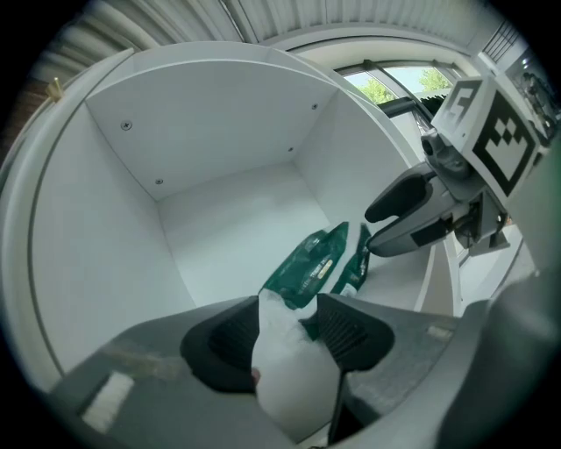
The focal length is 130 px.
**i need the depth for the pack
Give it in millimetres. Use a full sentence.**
Relative to the camera, the pack sits at a depth of 164 mm.

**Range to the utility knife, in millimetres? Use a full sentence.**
I can't see the utility knife here.

